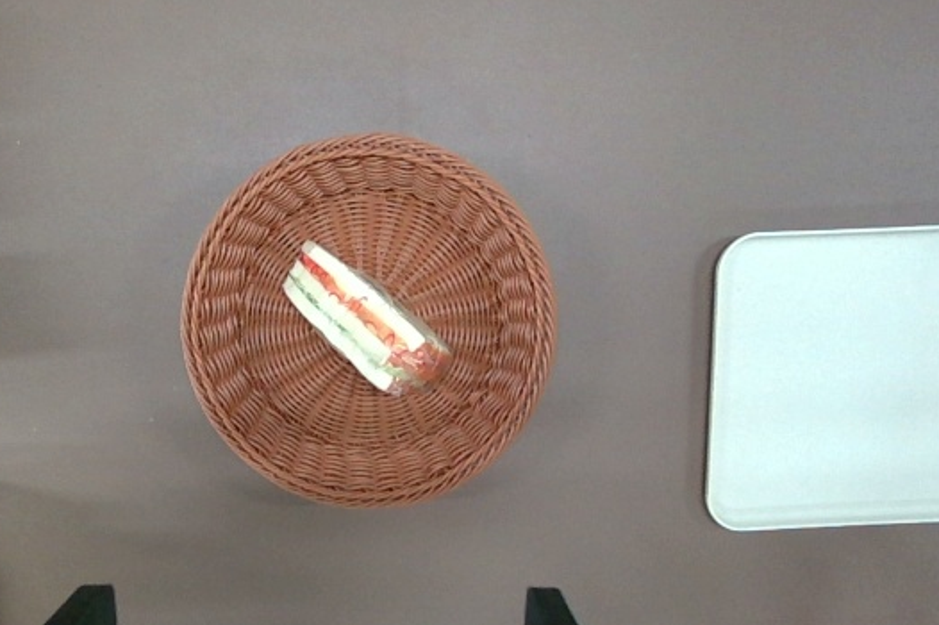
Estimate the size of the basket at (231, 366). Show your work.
Real size ≈ 29.2 cm
Edges: (241, 458), (494, 183)
Apparent size = sqrt((494 - 241)^2 + (458 - 183)^2) = 374 px
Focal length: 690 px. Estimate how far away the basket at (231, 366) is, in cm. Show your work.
Depth = focal length * real size / apparent size = 690 * 29.2 / 374 = 53.9 cm
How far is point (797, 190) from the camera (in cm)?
58.4
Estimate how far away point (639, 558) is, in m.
0.639
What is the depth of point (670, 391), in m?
0.613
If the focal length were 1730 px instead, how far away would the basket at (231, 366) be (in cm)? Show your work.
Depth = focal length * real size / apparent size = 1730 * 29.2 / 374 = 135.1 cm
